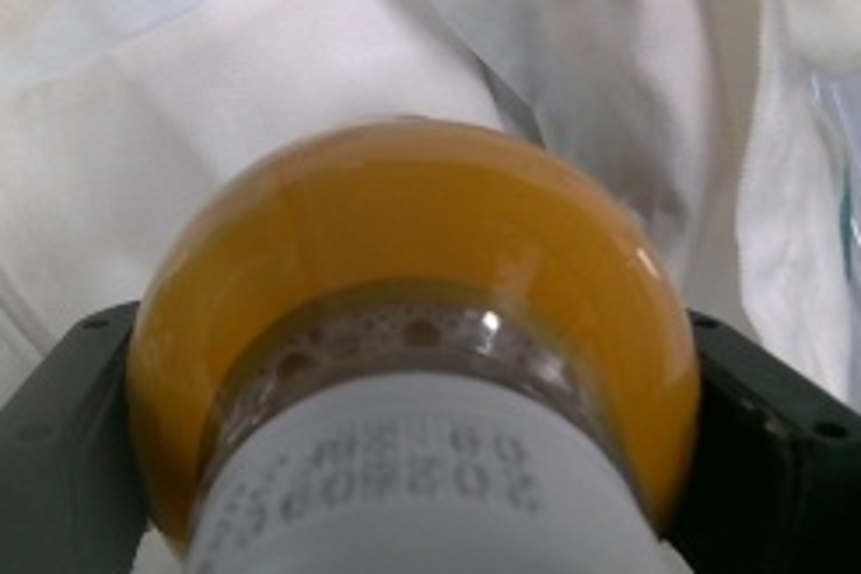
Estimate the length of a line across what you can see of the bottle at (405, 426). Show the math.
Real span: about 6.2 cm
Edge pixels: (135, 440), (691, 413)
Span in pixels = sqrt((691 - 135)^2 + (440 - 413)^2) = 557 px
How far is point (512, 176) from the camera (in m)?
0.079
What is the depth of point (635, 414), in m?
0.082
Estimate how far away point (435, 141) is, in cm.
8.0
